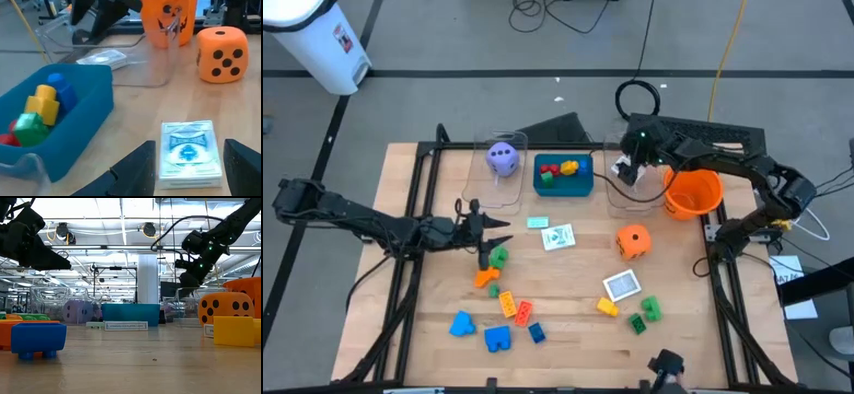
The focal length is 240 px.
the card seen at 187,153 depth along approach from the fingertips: 0.137 meters
